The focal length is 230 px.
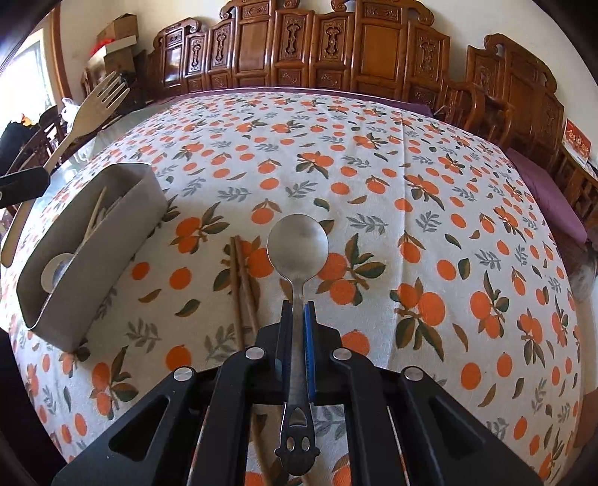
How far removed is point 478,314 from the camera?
143mm

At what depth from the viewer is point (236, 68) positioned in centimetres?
103.9

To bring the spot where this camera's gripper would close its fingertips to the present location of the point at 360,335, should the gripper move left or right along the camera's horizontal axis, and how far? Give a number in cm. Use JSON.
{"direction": "right", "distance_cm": 4.1}

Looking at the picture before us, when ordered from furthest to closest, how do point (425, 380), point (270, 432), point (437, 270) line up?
1. point (437, 270)
2. point (270, 432)
3. point (425, 380)

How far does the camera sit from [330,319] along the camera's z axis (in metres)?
0.15

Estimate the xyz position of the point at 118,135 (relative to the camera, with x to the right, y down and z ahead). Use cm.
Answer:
(-55.0, -35.9, 47.6)

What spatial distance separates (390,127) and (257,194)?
30.8 cm

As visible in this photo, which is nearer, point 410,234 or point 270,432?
point 270,432

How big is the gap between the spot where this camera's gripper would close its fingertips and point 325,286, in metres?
0.04

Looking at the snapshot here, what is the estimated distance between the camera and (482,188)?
10.00 inches

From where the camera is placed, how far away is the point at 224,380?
6.3 centimetres

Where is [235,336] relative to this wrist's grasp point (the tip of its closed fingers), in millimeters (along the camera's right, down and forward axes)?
(-43, 21, 15)

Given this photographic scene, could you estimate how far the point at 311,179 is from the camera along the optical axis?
0.820ft

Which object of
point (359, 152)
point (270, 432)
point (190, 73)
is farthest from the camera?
point (190, 73)

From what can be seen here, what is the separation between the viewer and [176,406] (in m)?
0.05

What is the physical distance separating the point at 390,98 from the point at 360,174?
1.01 meters

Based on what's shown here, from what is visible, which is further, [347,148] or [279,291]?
[347,148]

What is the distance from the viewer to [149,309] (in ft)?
0.51

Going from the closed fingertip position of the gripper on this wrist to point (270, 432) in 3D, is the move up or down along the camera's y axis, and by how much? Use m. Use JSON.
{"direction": "down", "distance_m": 0.071}

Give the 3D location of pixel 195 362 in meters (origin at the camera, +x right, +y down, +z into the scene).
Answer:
(-0.069, 0.074, 0.132)

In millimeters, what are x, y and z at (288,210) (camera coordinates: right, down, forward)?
(-9, -40, 218)

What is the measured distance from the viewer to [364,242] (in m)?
0.19

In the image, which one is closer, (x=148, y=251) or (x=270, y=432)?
(x=270, y=432)

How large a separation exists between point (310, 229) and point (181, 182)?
0.20 metres

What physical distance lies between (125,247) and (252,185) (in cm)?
15.1

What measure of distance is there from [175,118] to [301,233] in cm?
55.2

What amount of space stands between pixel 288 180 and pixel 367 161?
0.11 meters
